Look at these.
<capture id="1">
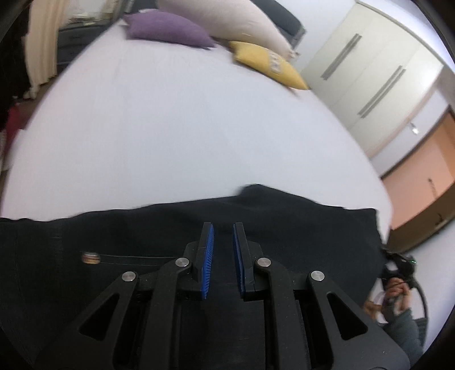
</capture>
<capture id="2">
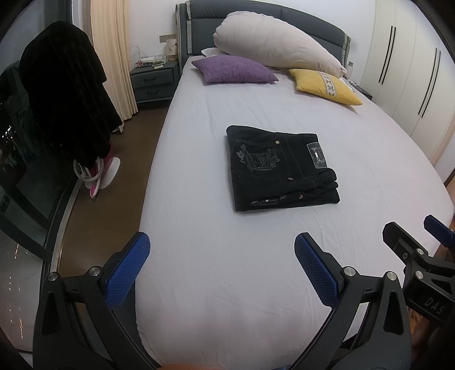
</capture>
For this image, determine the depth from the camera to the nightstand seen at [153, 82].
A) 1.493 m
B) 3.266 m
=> A)
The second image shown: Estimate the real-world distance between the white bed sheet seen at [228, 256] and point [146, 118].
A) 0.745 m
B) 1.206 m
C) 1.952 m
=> C)
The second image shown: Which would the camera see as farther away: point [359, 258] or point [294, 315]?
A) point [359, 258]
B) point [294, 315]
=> A)
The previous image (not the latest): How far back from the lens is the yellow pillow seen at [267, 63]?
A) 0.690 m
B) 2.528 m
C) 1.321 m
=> A)
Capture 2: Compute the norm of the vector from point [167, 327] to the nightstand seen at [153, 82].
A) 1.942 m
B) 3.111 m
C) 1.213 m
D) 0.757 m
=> A)
